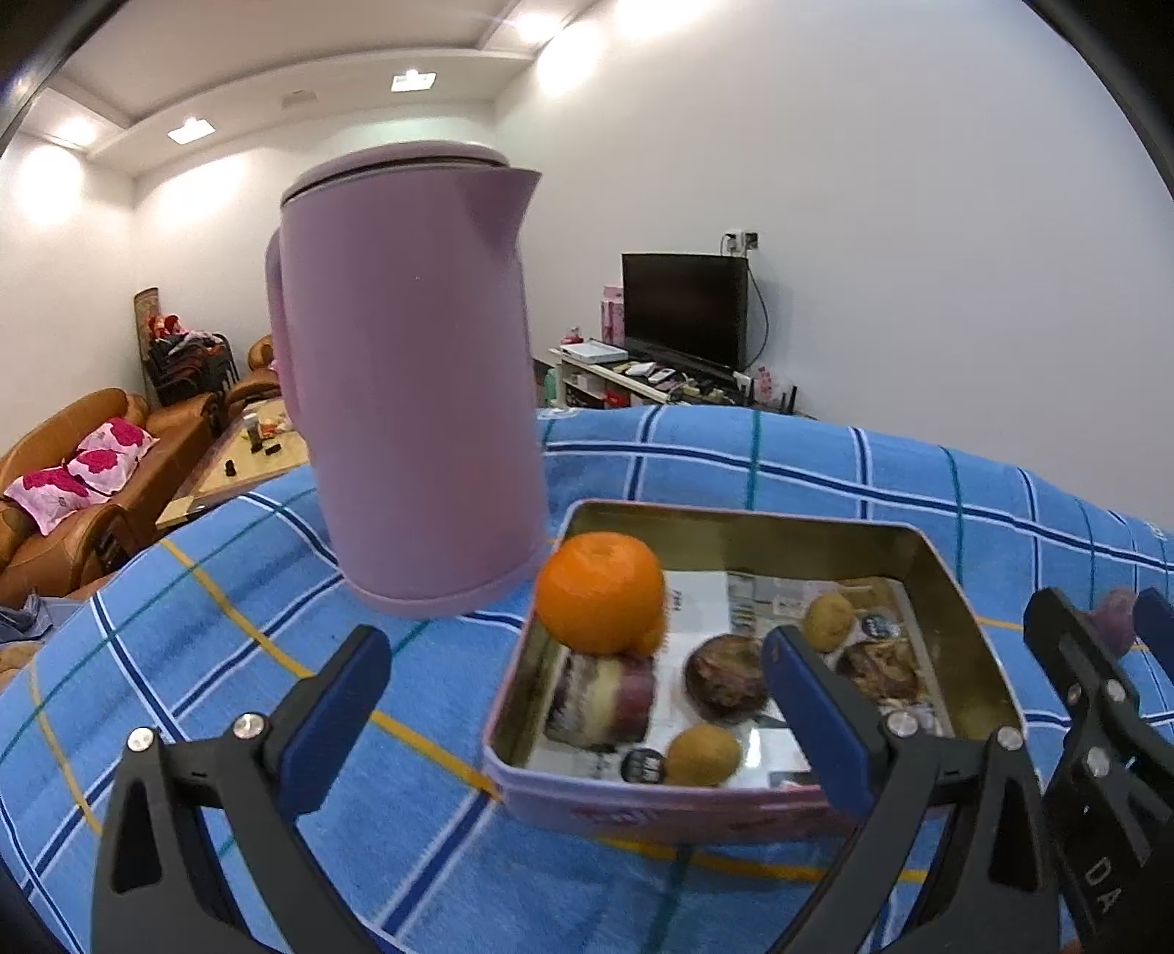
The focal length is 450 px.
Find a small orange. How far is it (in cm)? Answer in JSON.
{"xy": [601, 588], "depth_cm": 14.7}
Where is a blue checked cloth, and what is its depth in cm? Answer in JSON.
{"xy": [417, 849], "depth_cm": 11.6}
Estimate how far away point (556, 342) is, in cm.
319.5
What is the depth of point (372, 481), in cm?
19.3
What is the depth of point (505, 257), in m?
0.180
